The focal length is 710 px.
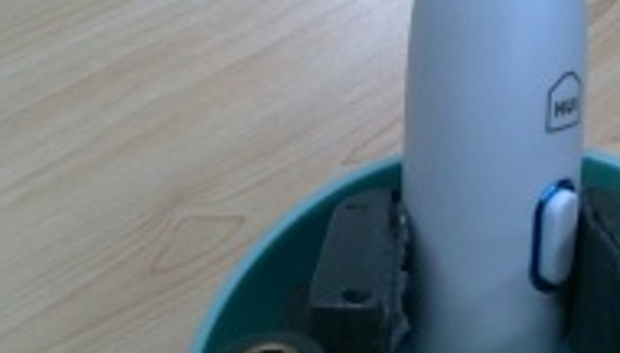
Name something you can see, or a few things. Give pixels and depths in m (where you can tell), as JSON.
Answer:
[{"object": "teal cup", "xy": [259, 269]}, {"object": "electric toothbrush", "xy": [487, 142], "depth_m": 0.086}]

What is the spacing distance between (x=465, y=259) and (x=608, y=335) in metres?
0.020

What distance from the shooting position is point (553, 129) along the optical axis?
0.086 meters

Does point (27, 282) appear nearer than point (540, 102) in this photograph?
No

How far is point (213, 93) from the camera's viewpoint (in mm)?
263

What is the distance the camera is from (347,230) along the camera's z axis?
9.0 cm

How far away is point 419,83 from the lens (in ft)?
0.298

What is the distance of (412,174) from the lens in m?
0.094

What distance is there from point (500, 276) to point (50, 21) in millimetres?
253

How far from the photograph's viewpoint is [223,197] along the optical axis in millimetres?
235

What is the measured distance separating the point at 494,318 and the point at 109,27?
0.238 metres

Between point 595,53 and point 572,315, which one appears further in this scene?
point 595,53

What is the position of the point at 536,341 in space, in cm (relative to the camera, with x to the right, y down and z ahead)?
(3.0, 2.2, 9.0)

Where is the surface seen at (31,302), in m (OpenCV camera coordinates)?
(-0.081, 0.037, 0.221)

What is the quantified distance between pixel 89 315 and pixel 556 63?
0.170 meters

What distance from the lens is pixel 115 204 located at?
238 mm

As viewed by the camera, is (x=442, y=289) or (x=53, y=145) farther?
(x=53, y=145)

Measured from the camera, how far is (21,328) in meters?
0.215
